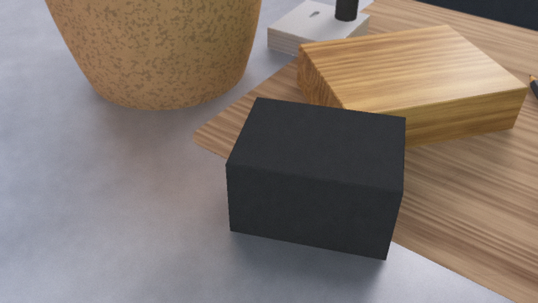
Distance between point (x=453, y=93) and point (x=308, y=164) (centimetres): 14
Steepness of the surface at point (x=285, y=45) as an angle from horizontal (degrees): 90
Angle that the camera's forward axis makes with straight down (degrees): 50
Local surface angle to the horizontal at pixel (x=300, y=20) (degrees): 0
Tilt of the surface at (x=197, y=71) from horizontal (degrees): 77
